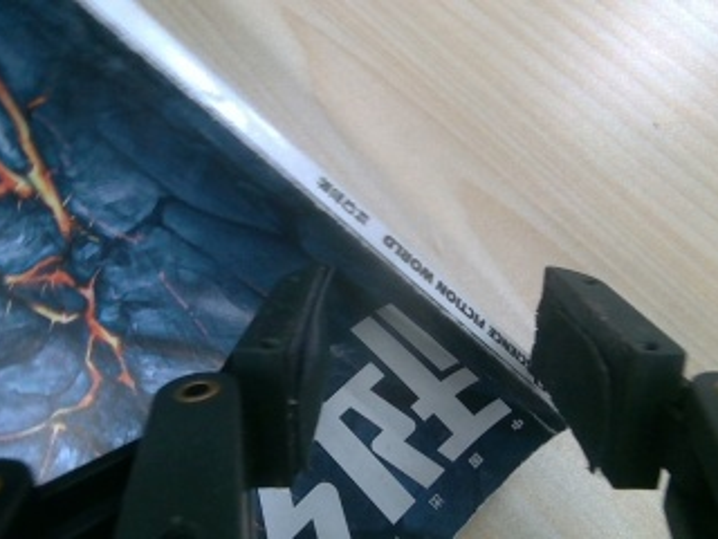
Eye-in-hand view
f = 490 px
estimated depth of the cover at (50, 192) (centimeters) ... 12.2
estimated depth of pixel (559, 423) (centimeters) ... 10.9
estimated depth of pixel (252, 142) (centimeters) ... 15.1
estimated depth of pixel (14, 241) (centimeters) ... 11.5
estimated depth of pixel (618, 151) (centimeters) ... 15.3
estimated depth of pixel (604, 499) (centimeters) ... 12.2
